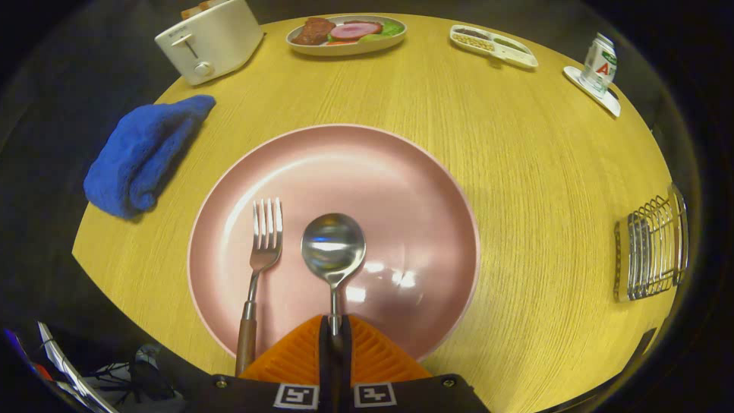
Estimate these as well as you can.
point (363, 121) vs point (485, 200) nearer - point (485, 200)
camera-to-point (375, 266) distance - 149 mm
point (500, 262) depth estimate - 150 mm
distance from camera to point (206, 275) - 139 mm
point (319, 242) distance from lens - 149 mm
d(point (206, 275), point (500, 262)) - 203 mm
